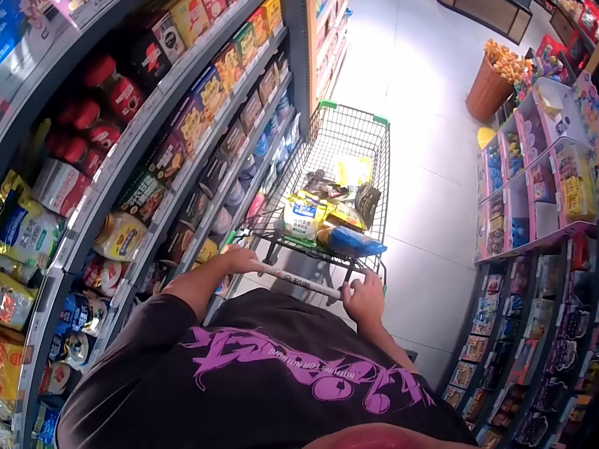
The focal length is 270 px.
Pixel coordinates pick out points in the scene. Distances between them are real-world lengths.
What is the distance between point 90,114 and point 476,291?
2.175 metres

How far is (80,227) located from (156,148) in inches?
11.36

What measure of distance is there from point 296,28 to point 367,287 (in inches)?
43.28

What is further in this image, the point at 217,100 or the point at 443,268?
the point at 443,268

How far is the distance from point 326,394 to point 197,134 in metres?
0.757

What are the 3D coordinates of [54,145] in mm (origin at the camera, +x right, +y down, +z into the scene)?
(-497, -154, 369)

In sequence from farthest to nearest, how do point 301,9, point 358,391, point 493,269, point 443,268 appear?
point 443,268
point 493,269
point 301,9
point 358,391

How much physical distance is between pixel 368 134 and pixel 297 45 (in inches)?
22.70

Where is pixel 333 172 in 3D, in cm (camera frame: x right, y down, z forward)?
(18.5, -27.1, 140.6)

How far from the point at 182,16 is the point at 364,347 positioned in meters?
0.777

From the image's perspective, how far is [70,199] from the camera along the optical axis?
1.304ft

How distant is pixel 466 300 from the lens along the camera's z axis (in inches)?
66.27

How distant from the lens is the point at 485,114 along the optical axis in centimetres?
177.9

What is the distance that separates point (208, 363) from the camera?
0.868 ft

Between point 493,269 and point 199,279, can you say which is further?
point 493,269

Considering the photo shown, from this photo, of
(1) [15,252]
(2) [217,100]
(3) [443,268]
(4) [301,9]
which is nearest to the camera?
(1) [15,252]

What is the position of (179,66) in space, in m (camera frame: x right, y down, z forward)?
(-0.278, -0.384, 0.527)

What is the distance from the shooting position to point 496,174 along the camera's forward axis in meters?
1.650

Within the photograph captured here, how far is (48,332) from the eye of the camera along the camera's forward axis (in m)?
0.399

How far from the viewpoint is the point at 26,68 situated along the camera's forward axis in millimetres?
217

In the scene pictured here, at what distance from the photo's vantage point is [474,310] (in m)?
1.524

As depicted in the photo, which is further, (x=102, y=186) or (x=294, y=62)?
(x=294, y=62)

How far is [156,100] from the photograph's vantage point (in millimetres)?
508
